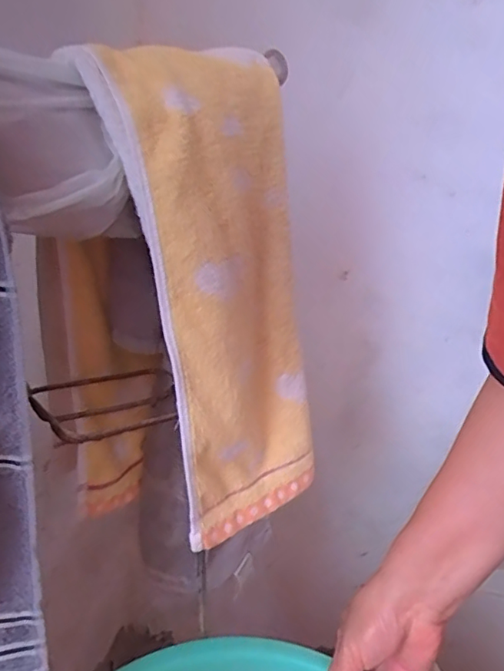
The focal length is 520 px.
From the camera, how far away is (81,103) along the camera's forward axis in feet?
0.958

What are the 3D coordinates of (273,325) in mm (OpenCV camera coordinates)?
(17, -8, 413)

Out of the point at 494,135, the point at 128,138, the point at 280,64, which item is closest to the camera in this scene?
the point at 128,138

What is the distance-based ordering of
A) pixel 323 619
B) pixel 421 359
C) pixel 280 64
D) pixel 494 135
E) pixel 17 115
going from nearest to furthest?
pixel 17 115 → pixel 280 64 → pixel 494 135 → pixel 421 359 → pixel 323 619

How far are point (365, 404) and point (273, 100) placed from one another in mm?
523

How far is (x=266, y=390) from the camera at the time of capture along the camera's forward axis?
0.414 m

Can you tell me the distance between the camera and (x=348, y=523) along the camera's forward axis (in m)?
0.851

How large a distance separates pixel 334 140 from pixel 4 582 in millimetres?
586

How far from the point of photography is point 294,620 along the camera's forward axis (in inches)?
33.71

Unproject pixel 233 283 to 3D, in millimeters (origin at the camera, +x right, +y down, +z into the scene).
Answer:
(-13, -35, 355)

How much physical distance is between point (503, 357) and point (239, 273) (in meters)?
0.185

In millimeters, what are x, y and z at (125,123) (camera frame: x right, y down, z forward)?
(-71, -120, 295)

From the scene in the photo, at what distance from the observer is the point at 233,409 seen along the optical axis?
368 mm

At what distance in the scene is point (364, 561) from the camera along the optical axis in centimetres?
87.4

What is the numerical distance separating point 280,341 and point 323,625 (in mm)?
666

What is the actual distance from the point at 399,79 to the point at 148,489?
0.571 meters

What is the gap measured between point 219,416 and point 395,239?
47.0 centimetres

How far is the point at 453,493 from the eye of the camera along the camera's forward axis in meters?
0.396

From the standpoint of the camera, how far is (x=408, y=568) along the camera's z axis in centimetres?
39.7

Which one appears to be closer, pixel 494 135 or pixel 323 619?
pixel 494 135

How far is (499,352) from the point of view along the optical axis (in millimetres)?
348

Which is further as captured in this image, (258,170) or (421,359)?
(421,359)

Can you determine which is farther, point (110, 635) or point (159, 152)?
point (110, 635)
